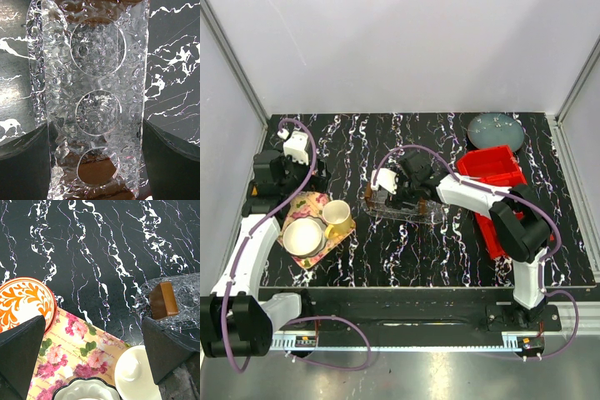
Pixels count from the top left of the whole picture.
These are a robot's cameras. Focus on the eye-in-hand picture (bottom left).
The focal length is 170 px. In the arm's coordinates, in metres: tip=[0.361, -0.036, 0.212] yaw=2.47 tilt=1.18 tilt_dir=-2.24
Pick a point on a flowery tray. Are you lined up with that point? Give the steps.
Flowery tray: at (81, 344)
Spot straight below the gripper: (94, 338)
Offset right in the image ~ -0.027 m
Offset up in the image ~ -0.011 m
Image right, in the arm's axes = (cos(yaw), sin(yaw)) = (cos(2.47), sin(2.47)) = (-0.783, 0.622)
Image up, in the arm's axes = (-sin(yaw), cos(yaw)) = (-0.622, -0.783)
Move = offset right * image right + offset up * image up = -0.027 * (-0.783, 0.622) + (-0.011) * (-0.622, -0.783) = (0.028, -0.008) m
Target = tip + move = (0.361, -0.036) + (0.028, -0.008) = (0.389, -0.044) m
Distance to move = sqrt(0.028**2 + (-0.008)**2) = 0.029 m
Lined up (within 0.02 m)? 0.029 >= 0.02, so no
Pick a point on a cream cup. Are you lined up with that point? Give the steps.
Cream cup: at (132, 370)
Spot straight below the gripper: (94, 338)
Offset right in the image ~ 0.064 m
Offset up in the image ~ -0.054 m
Image right, in the arm's axes = (cos(yaw), sin(yaw)) = (cos(2.47), sin(2.47)) = (-0.783, 0.622)
Image up, in the arm's axes = (-sin(yaw), cos(yaw)) = (-0.622, -0.783)
Move = offset right * image right + offset up * image up = 0.064 * (-0.783, 0.622) + (-0.054) * (-0.622, -0.783) = (-0.017, 0.082) m
Target = tip + move = (0.361, -0.036) + (-0.017, 0.082) = (0.344, 0.046) m
Distance to move = sqrt((-0.017)**2 + 0.082**2) = 0.084 m
Lined up (within 0.02 m)? 0.084 >= 0.02, so no
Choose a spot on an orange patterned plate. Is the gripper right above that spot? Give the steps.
Orange patterned plate: at (21, 304)
Spot straight below the gripper: (94, 338)
Offset right in the image ~ -0.144 m
Offset up in the image ~ 0.063 m
Image right, in the arm's axes = (cos(yaw), sin(yaw)) = (cos(2.47), sin(2.47)) = (-0.783, 0.622)
Image up, in the arm's axes = (-sin(yaw), cos(yaw)) = (-0.622, -0.783)
Move = offset right * image right + offset up * image up = -0.144 * (-0.783, 0.622) + 0.063 * (-0.622, -0.783) = (0.074, -0.139) m
Target = tip + move = (0.361, -0.036) + (0.074, -0.139) = (0.435, -0.175) m
Distance to move = sqrt(0.074**2 + (-0.139)**2) = 0.157 m
Lined up (within 0.02 m)? 0.157 >= 0.02, so no
